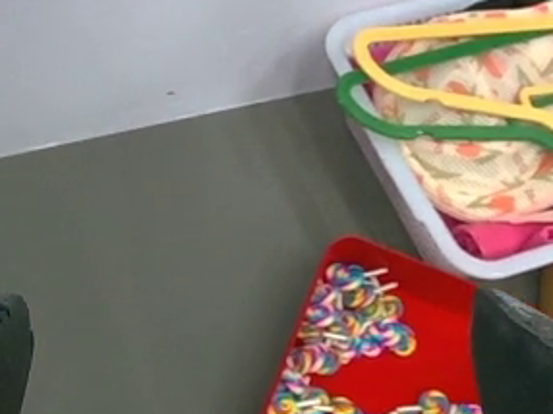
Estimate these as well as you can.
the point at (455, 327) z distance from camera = 25.1 inches.
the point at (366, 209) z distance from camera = 27.1 inches.
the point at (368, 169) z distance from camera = 28.0 inches.
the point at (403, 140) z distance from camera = 23.9 inches.
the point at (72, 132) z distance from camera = 26.4 inches.
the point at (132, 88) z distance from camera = 25.7 inches.
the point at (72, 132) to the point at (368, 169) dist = 10.8 inches.
